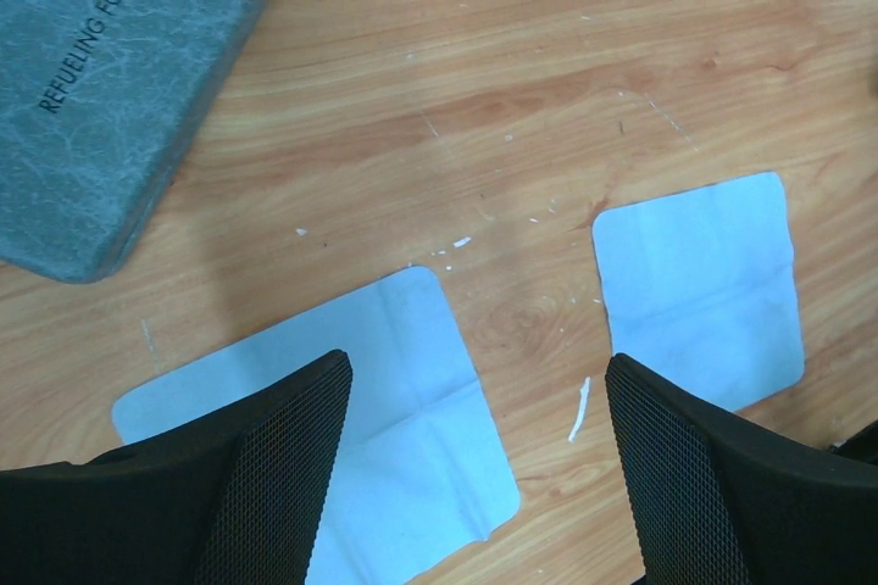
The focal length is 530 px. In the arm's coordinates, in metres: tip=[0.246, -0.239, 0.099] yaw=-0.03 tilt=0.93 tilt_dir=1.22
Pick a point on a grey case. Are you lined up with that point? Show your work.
Grey case: pixel (89, 76)
Spot straight below the gripper: (399, 336)
Error right in the picture ~ -0.106 m
Error up in the picture ~ 0.084 m
Picture right, in the arm's axes = (cos(yaw), sin(yaw)) = (cos(-0.03), sin(-0.03)) = (1.000, -0.030)
Picture up, in the arm's axes = (-sin(yaw), cos(yaw)) = (0.030, 1.000)
Move = error right * picture right + error up * picture up = -0.106 * (1.000, -0.030) + 0.084 * (0.030, 1.000) = (-0.103, 0.087) m
New position = tip + move = (0.246, -0.239) + (-0.103, 0.087) = (0.143, -0.152) m
Distance to move = sqrt((-0.103)**2 + 0.087**2) = 0.135 m
Lined up (within 0.02 m)? 0.135 >= 0.02, so no
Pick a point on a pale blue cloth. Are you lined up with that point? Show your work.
Pale blue cloth: pixel (695, 252)
Spot straight below the gripper: (399, 336)
Error right in the picture ~ 0.168 m
Error up in the picture ~ 0.044 m
Picture right, in the arm's axes = (cos(yaw), sin(yaw)) = (cos(-0.03), sin(-0.03)) = (1.000, -0.030)
Picture up, in the arm's axes = (-sin(yaw), cos(yaw)) = (0.030, 1.000)
Move = error right * picture right + error up * picture up = 0.168 * (1.000, -0.030) + 0.044 * (0.030, 1.000) = (0.169, 0.039) m
New position = tip + move = (0.246, -0.239) + (0.169, 0.039) = (0.415, -0.200) m
Distance to move = sqrt(0.169**2 + 0.039**2) = 0.173 m
Lined up (within 0.02 m)? 0.173 >= 0.02, so no
